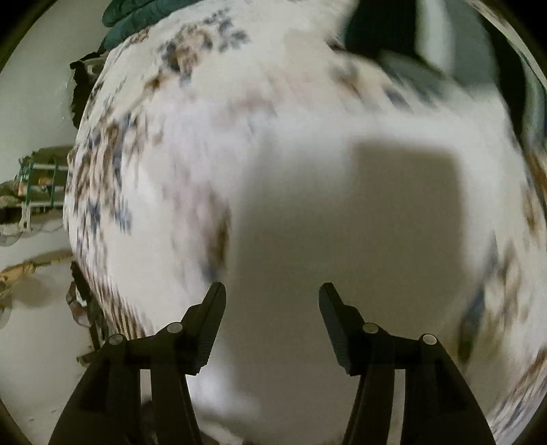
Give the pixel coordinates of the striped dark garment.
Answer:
(427,30)

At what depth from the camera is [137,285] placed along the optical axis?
20.7cm

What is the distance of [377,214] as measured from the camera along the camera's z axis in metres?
0.129

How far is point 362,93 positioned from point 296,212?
10.6 centimetres

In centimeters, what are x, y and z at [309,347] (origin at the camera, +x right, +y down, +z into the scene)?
(2.9, 9.1, 14.8)

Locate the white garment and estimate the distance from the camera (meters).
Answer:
(307,342), 0.148 meters

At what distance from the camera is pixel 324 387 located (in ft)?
0.476

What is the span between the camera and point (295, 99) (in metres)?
0.141

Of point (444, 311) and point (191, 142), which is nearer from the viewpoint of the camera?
point (444, 311)

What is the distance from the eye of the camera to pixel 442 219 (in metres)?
0.112

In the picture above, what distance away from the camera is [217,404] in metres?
0.182

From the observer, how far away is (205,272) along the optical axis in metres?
0.173

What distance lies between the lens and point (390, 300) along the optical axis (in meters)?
0.128

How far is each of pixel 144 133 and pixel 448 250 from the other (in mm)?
322

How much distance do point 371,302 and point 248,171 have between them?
0.436ft

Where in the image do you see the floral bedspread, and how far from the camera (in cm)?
[178, 144], 18.0 cm

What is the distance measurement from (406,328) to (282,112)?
7.49 inches

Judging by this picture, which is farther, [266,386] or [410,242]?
[266,386]

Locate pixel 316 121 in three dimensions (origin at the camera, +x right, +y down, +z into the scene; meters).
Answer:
(0.032, -0.082, 0.137)
